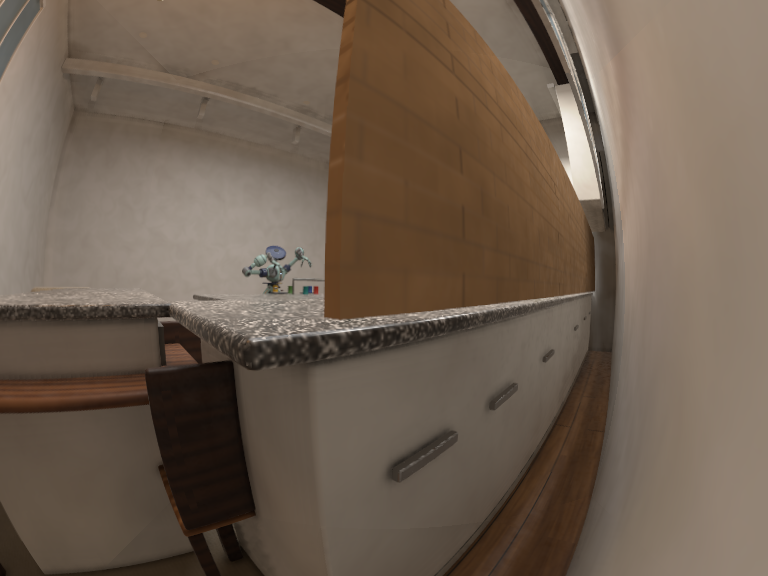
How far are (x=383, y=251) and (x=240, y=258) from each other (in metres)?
6.28

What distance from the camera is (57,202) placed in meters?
2.97

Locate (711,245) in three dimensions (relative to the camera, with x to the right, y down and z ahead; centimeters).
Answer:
(24.0, -3.1, 13.0)

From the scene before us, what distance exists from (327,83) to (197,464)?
506.4 centimetres

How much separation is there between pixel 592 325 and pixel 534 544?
4.45 m

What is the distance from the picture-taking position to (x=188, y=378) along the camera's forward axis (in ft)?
1.70

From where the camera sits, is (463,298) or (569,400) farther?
(569,400)

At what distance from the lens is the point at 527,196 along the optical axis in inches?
36.48

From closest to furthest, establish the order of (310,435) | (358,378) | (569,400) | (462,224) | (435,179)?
(310,435) → (358,378) → (435,179) → (462,224) → (569,400)

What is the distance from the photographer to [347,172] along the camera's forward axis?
13.82 inches

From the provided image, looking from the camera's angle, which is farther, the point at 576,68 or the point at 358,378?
the point at 576,68

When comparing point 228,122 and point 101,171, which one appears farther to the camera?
point 228,122

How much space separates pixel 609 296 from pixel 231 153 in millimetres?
7679

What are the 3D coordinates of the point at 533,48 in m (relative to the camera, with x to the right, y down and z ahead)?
(1.977, -3.167, 2.843)

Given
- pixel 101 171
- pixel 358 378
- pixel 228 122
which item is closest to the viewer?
pixel 358 378

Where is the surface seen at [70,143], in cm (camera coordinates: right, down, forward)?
(-562.2, -259.1, 296.0)

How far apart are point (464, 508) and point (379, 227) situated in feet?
3.06

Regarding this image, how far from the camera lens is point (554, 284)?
126.4 cm

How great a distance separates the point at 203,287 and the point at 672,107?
6408mm

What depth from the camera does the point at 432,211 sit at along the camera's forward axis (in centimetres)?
48.7

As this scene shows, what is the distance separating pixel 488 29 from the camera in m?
2.67

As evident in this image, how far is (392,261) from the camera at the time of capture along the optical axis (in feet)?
1.36

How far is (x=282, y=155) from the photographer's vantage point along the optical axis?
649.7cm
